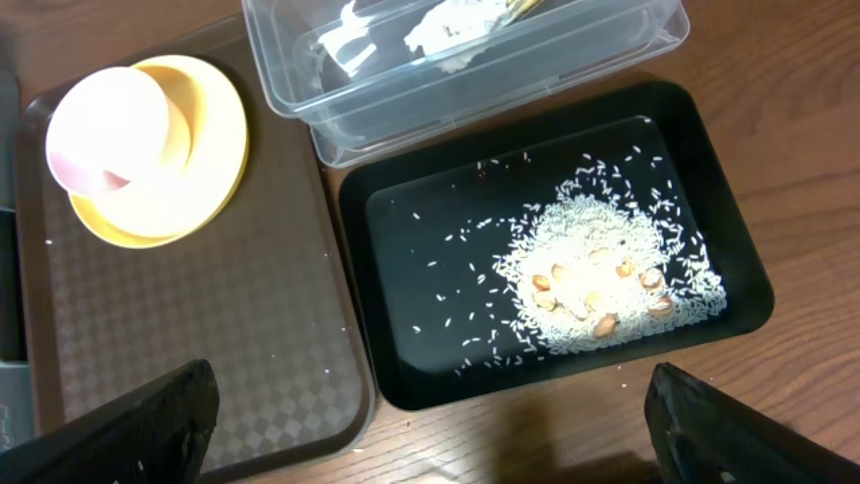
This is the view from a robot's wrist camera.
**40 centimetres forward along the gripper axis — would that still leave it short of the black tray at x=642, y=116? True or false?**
false

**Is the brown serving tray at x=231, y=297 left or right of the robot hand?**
left

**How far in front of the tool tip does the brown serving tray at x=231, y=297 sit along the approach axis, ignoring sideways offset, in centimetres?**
24.9

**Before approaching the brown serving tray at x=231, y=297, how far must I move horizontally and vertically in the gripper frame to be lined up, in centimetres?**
left by 17.0 / down by 13.0

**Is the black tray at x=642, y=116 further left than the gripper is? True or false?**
false

